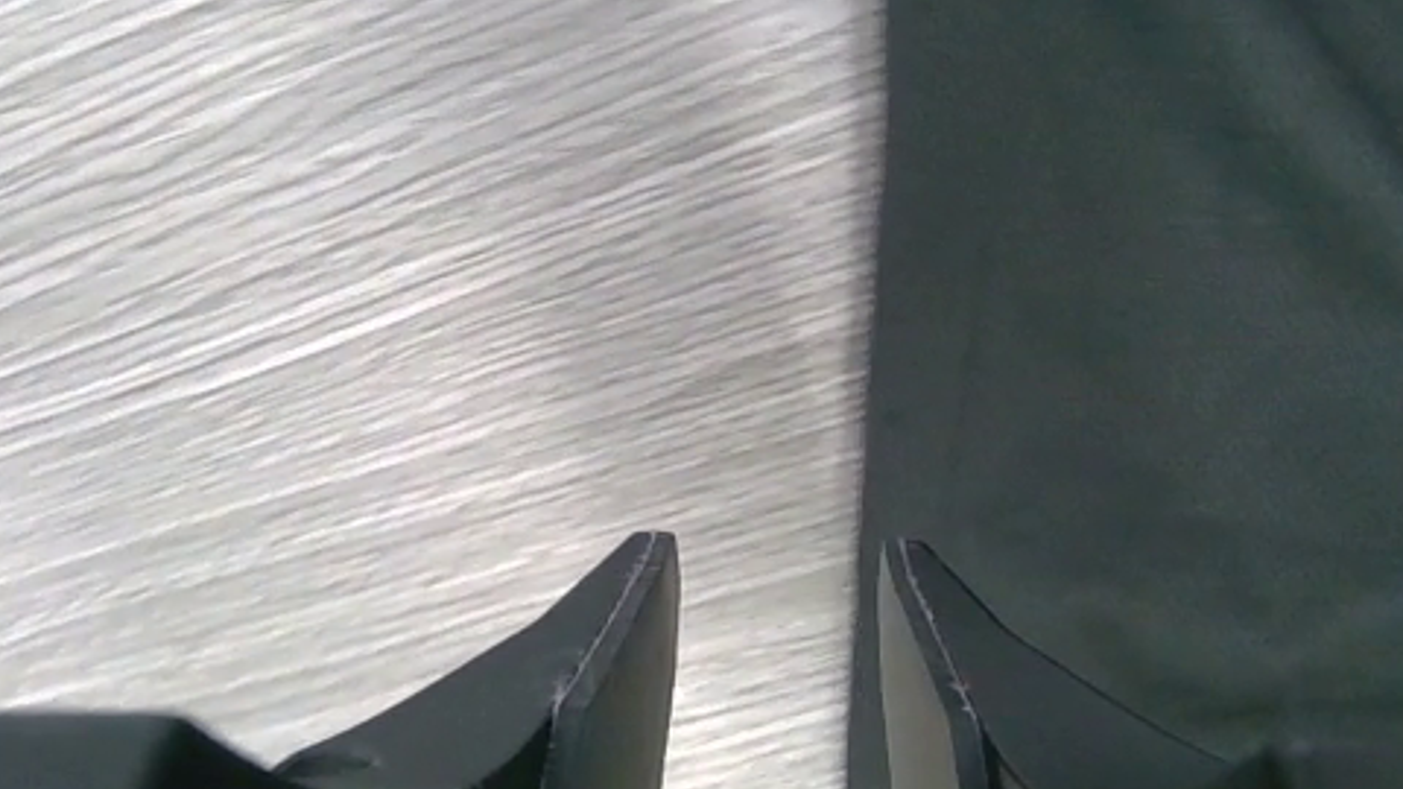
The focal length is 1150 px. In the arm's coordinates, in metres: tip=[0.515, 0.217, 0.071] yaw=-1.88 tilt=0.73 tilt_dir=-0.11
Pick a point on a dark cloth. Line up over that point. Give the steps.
Dark cloth: at (1299, 384)
Spot straight below the gripper: (827, 493)
Gap right in the picture ≈ 0.075 m
Gap up in the picture ≈ 0.021 m
Picture right, in the arm's axes = (cos(yaw), sin(yaw)) = (cos(-1.88), sin(-1.88)) = (-0.304, -0.953)
Picture up, in the arm's axes = (-sin(yaw), cos(yaw)) = (0.953, -0.304)
Move = gap right × picture right + gap up × picture up = 0.075 × (-0.304, -0.953) + 0.021 × (0.953, -0.304) = (-0.003, -0.078) m
Goal = tip + move = (0.515, 0.217) + (-0.003, -0.078) = (0.512, 0.139) m
Distance to move = √((-0.003)² + (-0.078)²) = 0.078 m
Lined up before the move (within 0.02 m)? 0.078 ≥ 0.02, so no
